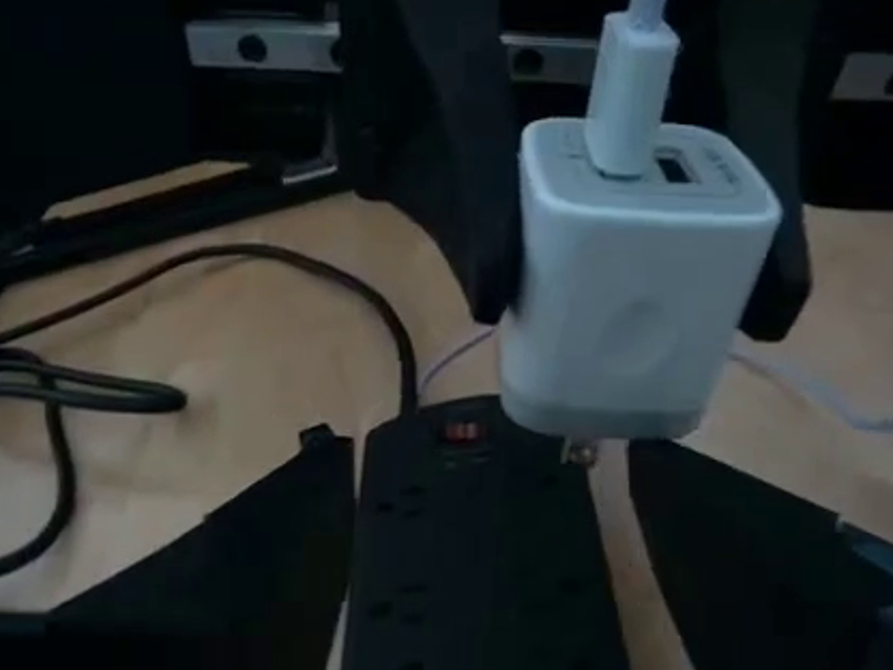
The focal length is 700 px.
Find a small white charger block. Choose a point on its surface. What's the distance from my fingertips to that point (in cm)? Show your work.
Where the fingertips would meet: pixel (492, 463), depth: about 11.0 cm
Small white charger block: pixel (645, 248), depth: about 8.7 cm
Ahead = object depth - fingertip depth = 8.7 - 11.0 = -2.3 cm
Right of the fingertips: about 1.7 cm
Down from the fingertips: about -3.1 cm
Total distance = sqrt(ahead^2 + right^2 + down^2) = sqrt((-2.3)^2 + 1.7^2 + (-3.1)^2) = 4.2 cm
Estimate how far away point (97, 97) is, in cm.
105.1
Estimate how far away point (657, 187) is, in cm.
8.8
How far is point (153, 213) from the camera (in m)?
0.629
